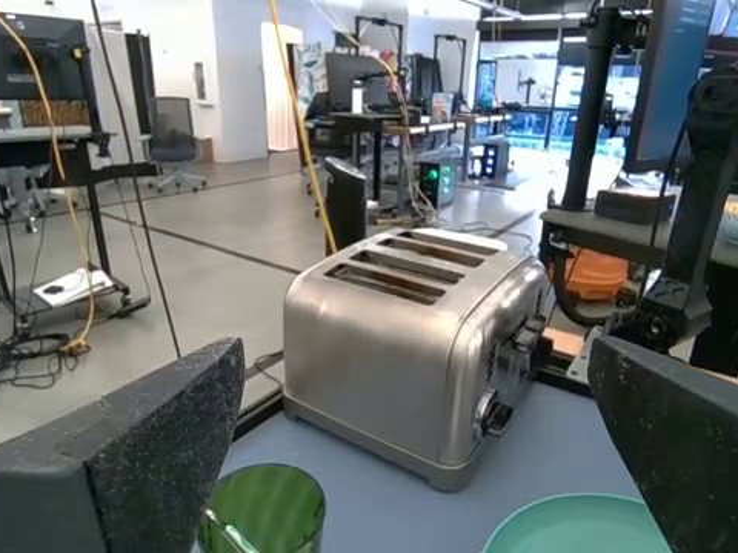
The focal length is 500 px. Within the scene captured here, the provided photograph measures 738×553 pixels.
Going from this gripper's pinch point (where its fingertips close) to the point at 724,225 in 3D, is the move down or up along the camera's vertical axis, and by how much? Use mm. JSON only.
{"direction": "up", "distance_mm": 108}

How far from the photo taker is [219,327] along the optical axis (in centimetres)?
250.8

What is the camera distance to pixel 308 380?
58.2 cm

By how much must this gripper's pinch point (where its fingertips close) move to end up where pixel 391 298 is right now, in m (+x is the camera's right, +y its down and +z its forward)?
(0.012, 0.003, 0.415)

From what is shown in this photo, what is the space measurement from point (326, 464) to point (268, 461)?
0.216 feet

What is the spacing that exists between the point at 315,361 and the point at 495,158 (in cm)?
443.2

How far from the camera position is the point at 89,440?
6.3 centimetres

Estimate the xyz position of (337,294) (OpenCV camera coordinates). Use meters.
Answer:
(-0.034, 0.019, 0.545)

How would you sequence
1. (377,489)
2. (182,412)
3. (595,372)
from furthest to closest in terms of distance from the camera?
(377,489) > (595,372) > (182,412)

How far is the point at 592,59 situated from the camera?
934 mm

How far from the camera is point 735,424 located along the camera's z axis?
0.069m

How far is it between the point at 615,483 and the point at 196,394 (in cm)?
57.5

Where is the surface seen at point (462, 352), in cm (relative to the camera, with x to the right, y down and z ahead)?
(8.6, 7.1, 46.0)

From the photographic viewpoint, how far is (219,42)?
212.78 inches

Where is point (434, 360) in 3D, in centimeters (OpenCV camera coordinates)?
(6.2, 7.9, 46.9)

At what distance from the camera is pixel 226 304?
2751 mm

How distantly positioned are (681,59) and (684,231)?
1.259 feet

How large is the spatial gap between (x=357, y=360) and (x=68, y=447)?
47.1 centimetres

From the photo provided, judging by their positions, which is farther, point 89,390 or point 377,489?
point 89,390

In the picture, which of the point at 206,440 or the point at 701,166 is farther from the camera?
the point at 701,166

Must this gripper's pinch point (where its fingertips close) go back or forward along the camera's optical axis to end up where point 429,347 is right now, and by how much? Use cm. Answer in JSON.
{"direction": "forward", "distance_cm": 36.4}

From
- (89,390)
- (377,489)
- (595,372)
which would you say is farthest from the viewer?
(89,390)

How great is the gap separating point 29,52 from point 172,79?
3.508m

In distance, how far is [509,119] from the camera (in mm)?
4585

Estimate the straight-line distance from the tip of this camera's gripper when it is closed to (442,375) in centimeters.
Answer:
37.2

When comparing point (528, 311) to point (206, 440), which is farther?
point (528, 311)

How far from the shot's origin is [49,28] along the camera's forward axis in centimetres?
223.4
